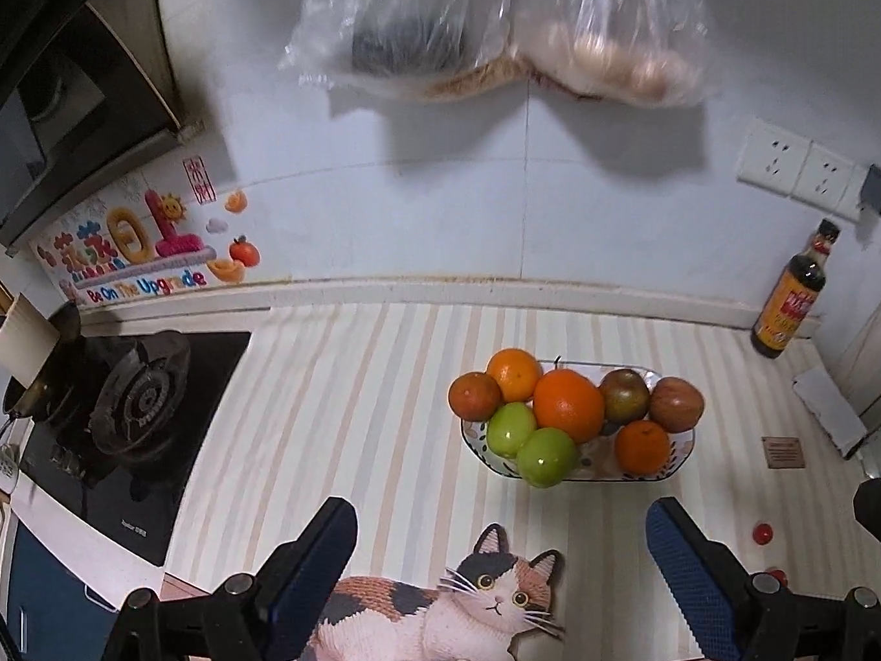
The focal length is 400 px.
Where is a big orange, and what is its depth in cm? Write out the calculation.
Position in the image: (568, 405)
Edge pixels: (535, 388), (604, 420)
Apparent size = sqrt((604 - 535)^2 + (420 - 388)^2) = 76 px
True size ≈ 8.0 cm
Distance = focal length * true size / apparent size = 400 * 8.0 / 76 = 42.1 cm
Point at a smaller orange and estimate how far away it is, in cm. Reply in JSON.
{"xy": [514, 374], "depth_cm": 43.2}
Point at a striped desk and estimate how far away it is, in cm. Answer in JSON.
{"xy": [366, 416], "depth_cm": 47.0}
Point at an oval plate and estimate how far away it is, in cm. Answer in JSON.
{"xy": [680, 451], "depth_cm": 41.6}
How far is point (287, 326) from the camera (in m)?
0.56
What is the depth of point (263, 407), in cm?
47.5
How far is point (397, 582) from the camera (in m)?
0.36
